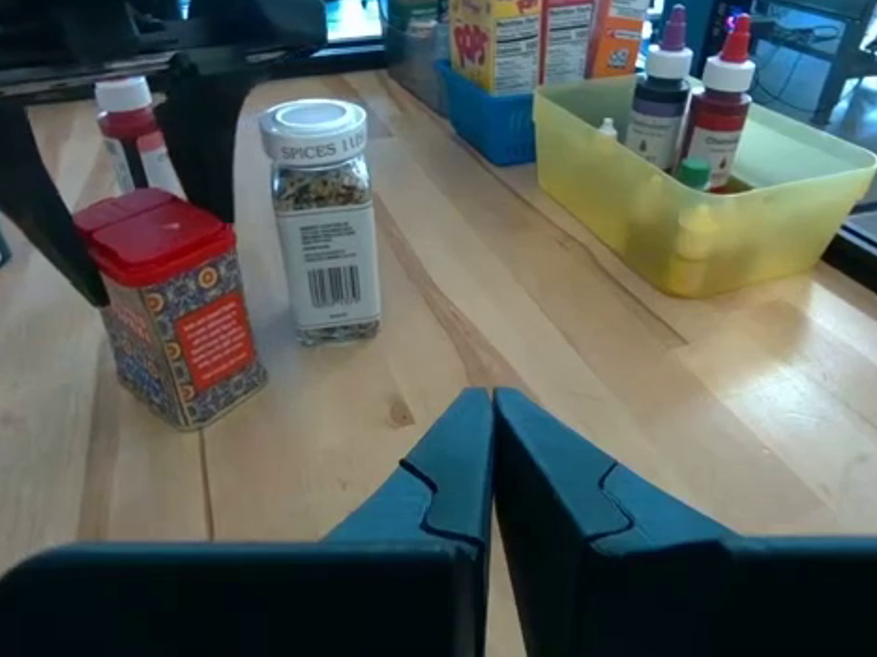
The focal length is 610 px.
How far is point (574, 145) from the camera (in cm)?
37.6
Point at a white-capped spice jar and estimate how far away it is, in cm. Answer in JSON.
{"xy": [317, 219], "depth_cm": 25.9}
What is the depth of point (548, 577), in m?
0.075
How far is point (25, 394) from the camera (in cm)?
27.4
